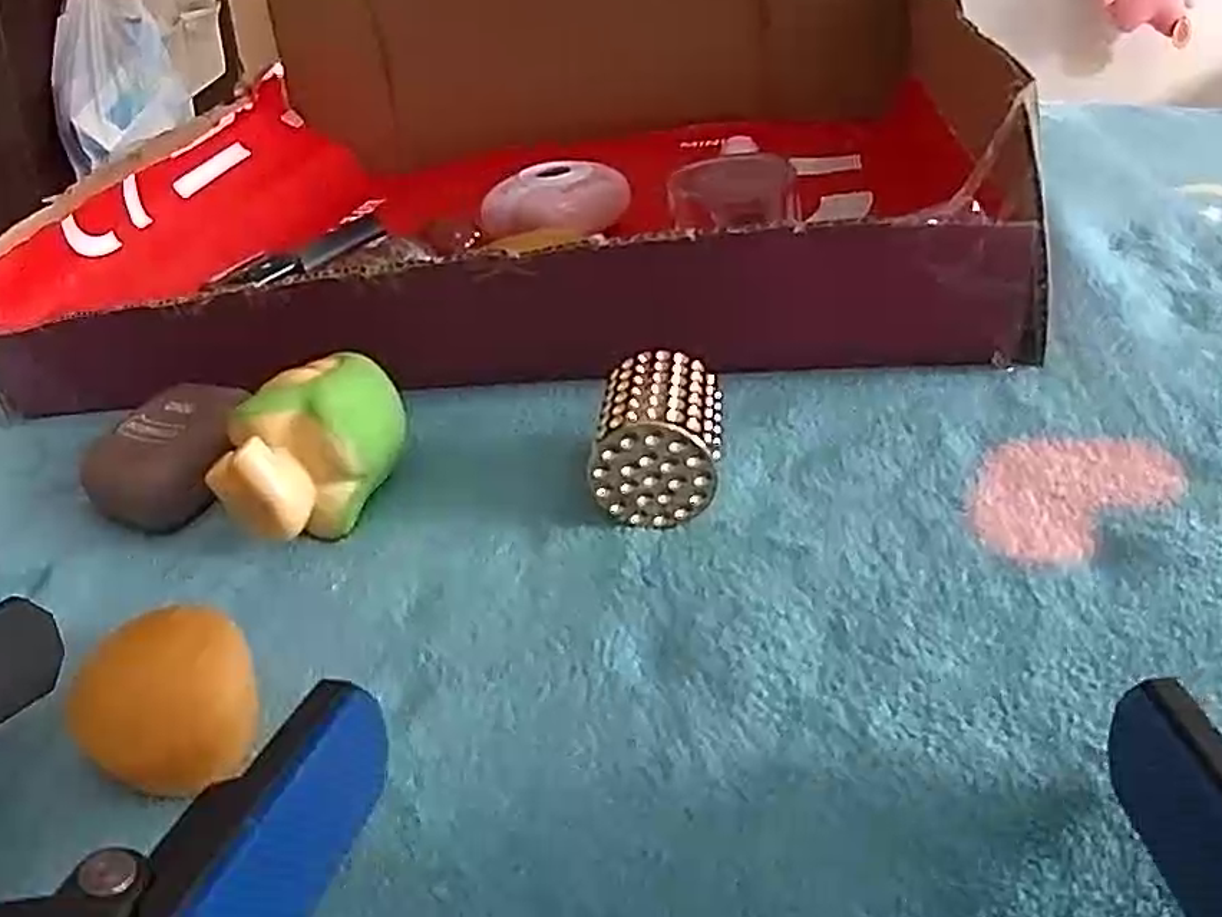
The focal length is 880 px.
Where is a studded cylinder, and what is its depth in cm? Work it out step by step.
Pixel: (657, 445)
Endpoints: (646, 527), (669, 352)
Span in the image = sqrt((669 - 646)^2 + (527 - 352)^2) = 177 px
Real span: about 3.6 cm
Distance = focal length * real span / span in the image = 880 * 3.6 / 177 = 17.9 cm
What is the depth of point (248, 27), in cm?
38.8
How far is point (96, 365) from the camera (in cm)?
22.6
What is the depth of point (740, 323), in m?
0.206
